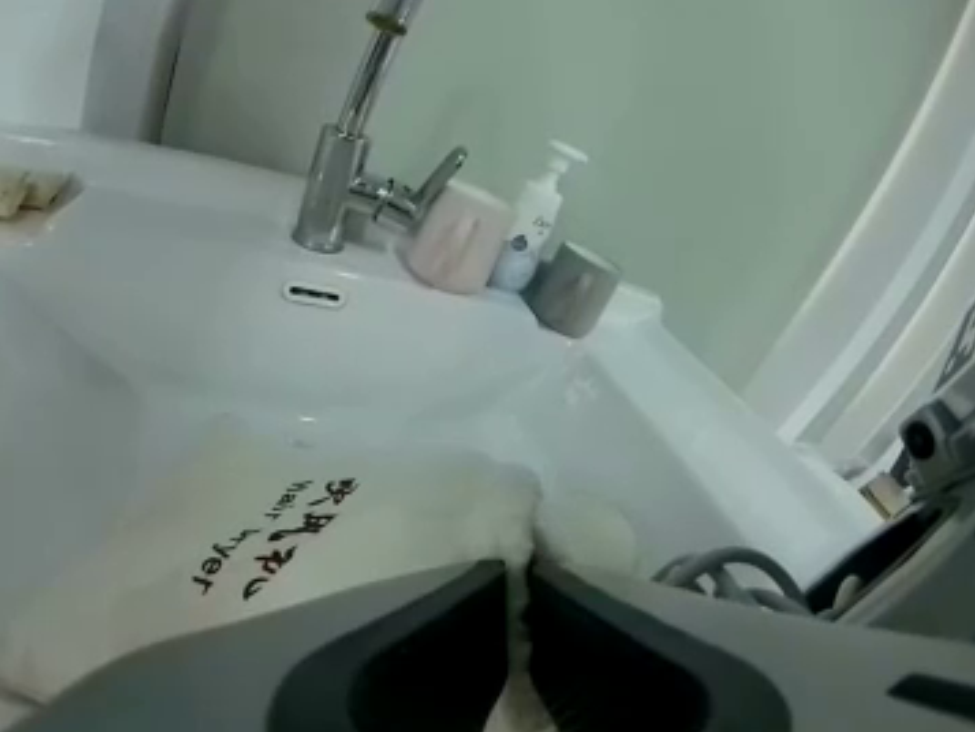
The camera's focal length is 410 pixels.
[INFO] the grey cup at (577, 290) physical width: 8.8 cm
[INFO] foreground pick, the soap bottle vs the pink cup at (460, 233): The pink cup
[INFO] 3D distance between the soap bottle at (550, 211) and the grey cup at (577, 290): 9.1 cm
[INFO] the chrome faucet-the grey cup at (577, 290) closer to camera: The chrome faucet
[INFO] the pink cup at (460, 233) ↔ the chrome faucet at (364, 80) distance: 15.0 cm
